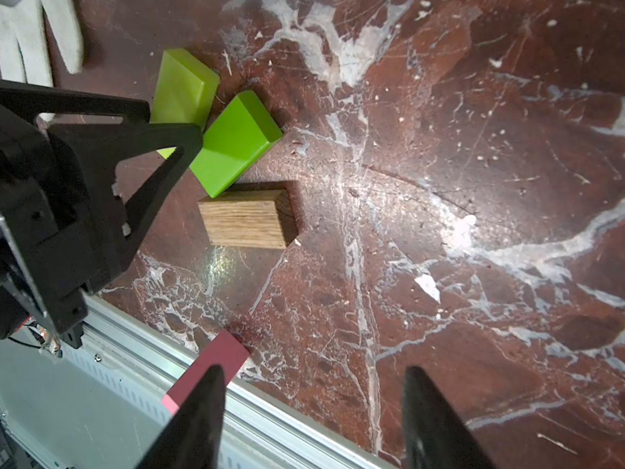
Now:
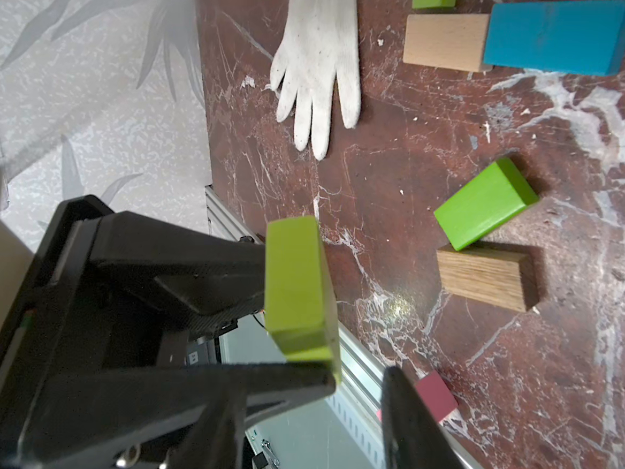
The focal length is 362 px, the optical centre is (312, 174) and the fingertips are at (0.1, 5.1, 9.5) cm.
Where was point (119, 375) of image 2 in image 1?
out of view
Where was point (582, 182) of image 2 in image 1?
[316, 106]
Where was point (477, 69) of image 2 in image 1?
out of view
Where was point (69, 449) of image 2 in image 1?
out of view
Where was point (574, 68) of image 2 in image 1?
out of view
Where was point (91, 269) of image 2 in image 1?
out of view
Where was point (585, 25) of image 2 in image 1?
out of view
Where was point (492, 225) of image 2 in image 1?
[245, 164]
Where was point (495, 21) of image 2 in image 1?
out of view
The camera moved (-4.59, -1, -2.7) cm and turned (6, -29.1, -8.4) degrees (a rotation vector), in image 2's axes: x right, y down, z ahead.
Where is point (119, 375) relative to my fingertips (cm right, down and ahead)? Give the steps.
Same point in image 1: out of view, so can't triangulate
Depth ≈ 10.0 cm
Right of the camera ≈ -5.3 cm
Down from the camera ≈ 5.2 cm
From the fingertips = (right, down, depth) - fingertips = (-5.3, 5.2, 10.0) - (0.1, 5.1, 9.5) = (-5.4, 0.1, 0.5) cm
Between the fingers? no
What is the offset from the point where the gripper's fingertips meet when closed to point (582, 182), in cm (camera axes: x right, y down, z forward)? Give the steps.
Same point in image 1: (316, 106)
Lens distortion: small
With the camera's turn undone = (316, 106) rotated by (-6, 29.1, 8.4) degrees = (526, 154)
Shift in x = 526 - 582 = -56 px
Pixels from centre = 526 - 312 = 214 px
Depth = (focal length * move right - pixels from centre * move ahead) / shift = (362 * (-4.59) - 214 * (-2.7)) / (-56) = (-1661.58 - (-577.8)) / (-56) = -1083.78 / (-56) = 19.4 cm
Right of the camera = (x - centre x) * depth / focal length = (582 - 312) * 19.4 / 362 = 14.5 cm
Down from the camera = (y - centre y) * depth / focal length = (182 - 174) * 19.4 / 362 = 0.4 cm
From the fingertips = (right, down, depth) - fingertips = (14.5, 0.4, 19.4) - (0.1, 5.1, 9.5) = (14.4, -4.7, 9.9) cm
Between the fingers? no
